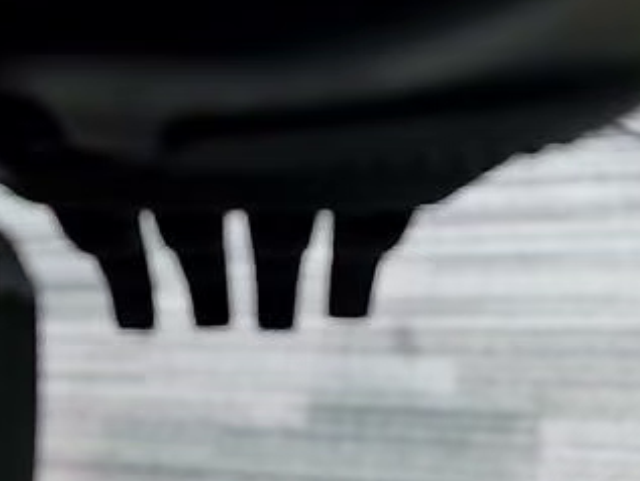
<question>For this image, determine the depth of the spot at (362, 332). No need to be exact.</question>
<answer>Approx. 58 cm</answer>
<question>How far are the spot at (376, 332) and the spot at (320, 401) from each other? No need to be exact.</question>
<answer>Approx. 9 cm</answer>
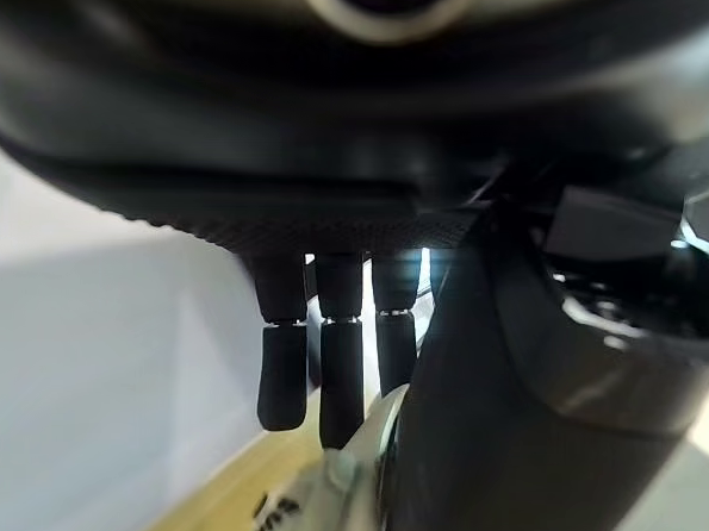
<question>For this image, determine the depth of the spot at (659, 268). No need to be exact.</question>
<answer>Approx. 5 cm</answer>
<question>How far are the spot at (409, 220) and the spot at (400, 503) from each other? No need to be exact.</question>
<answer>Approx. 6 cm</answer>
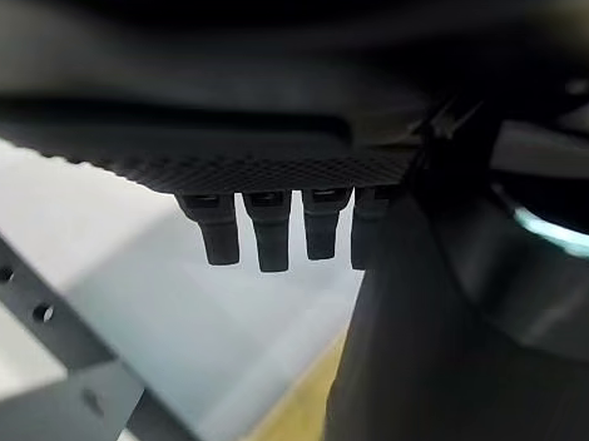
<question>For this image, determine the depth of the spot at (377, 427). No need to be exact.</question>
<answer>Approx. 8 cm</answer>
<question>How far are the spot at (367, 385) and the spot at (435, 273) from each other? No need to be exact.</question>
<answer>Approx. 3 cm</answer>
